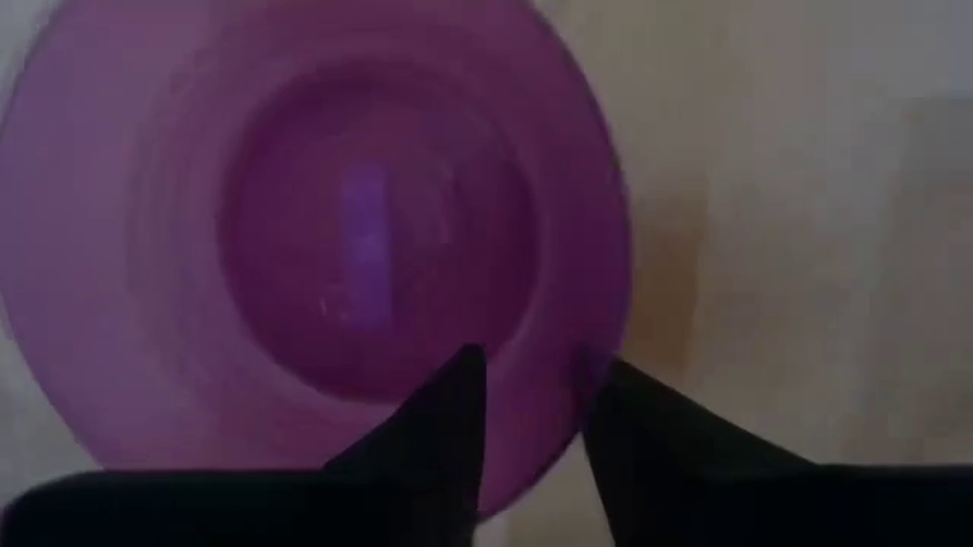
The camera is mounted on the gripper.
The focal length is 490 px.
<question>Should the end effector go left or right so it's aligned with the purple plastic bowl at (304, 228)?</question>
<answer>left</answer>
<question>Vertical offset of the purple plastic bowl at (304, 228) w.r.t. gripper axis, gripper frame. I need it in millimeters. Use signs: + is down.</question>
<answer>-23</answer>
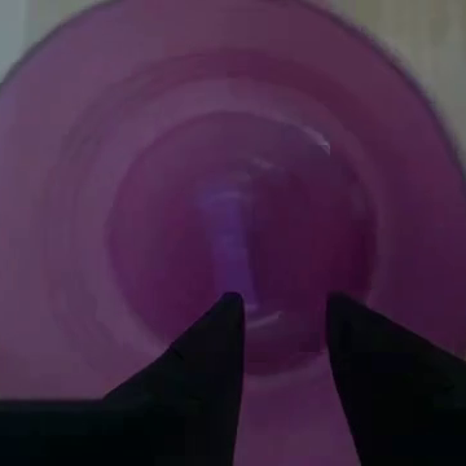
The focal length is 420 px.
<question>Should the end effector go left or right so it's aligned with the purple bowl at (220, 194)?</question>
<answer>left</answer>
<question>Vertical offset of the purple bowl at (220, 194) w.r.t. gripper axis, gripper frame. I need it in millimeters. Count down as positive.</question>
<answer>-22</answer>
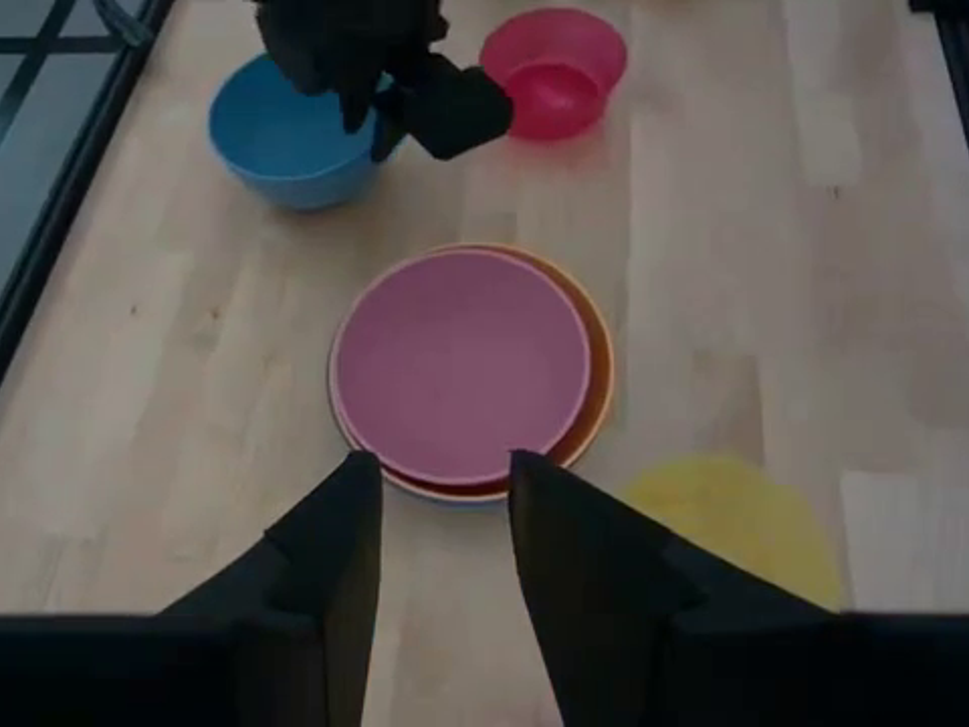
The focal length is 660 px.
<question>Should the end effector go left or right so it's aligned with the orange bowl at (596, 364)?</question>
<answer>right</answer>
